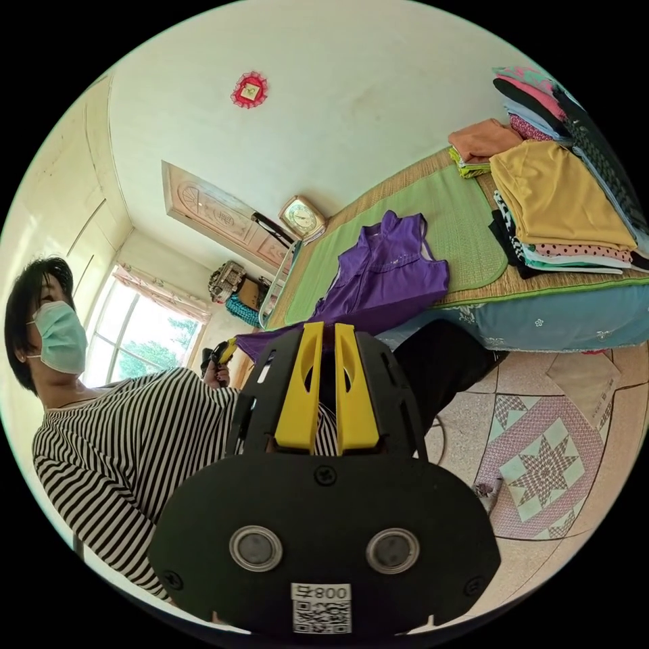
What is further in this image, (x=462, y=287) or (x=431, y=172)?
(x=431, y=172)

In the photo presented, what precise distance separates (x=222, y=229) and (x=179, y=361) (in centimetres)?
251.4

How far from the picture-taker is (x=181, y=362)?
291.5cm

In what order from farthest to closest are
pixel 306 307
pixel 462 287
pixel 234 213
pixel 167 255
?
pixel 167 255 > pixel 234 213 > pixel 306 307 > pixel 462 287

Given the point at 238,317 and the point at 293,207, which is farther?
the point at 238,317

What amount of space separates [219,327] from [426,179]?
3.715 metres

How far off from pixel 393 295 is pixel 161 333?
3830 mm

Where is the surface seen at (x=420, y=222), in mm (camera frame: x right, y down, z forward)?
(373, -427, 636)

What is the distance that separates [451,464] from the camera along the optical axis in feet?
2.258

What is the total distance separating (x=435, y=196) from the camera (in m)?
0.642

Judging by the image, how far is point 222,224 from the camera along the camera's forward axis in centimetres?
202.1

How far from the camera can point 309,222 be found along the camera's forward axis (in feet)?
5.095

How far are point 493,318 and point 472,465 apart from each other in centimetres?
76.5

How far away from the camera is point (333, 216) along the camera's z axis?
4.842 ft

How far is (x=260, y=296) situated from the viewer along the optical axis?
3.088m

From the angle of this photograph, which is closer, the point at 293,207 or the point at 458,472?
the point at 458,472

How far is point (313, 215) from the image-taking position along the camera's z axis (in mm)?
1464

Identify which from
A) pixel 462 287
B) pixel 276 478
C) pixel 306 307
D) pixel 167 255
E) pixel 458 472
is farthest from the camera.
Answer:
pixel 167 255

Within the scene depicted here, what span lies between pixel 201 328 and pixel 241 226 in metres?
2.095

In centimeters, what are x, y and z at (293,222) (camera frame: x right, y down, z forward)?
(-32.0, -100.2, 160.3)

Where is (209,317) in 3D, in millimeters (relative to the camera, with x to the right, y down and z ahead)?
(-2190, -212, 3099)

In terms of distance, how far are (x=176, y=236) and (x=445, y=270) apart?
3.607 m

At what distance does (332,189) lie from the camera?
4.083ft
